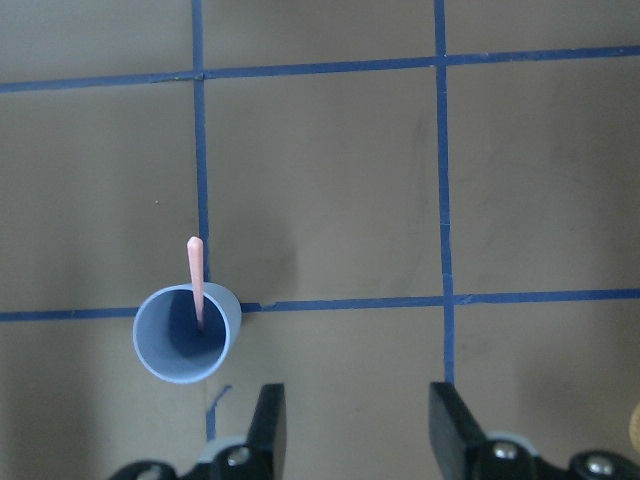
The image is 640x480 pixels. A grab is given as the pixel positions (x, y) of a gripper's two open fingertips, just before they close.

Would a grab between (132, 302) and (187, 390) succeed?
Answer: No

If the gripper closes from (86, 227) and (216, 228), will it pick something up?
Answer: No

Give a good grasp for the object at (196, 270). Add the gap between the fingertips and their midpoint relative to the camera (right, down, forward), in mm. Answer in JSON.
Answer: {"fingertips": [[154, 288], [240, 350]], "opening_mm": 90, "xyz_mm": [-105, 66, 394]}

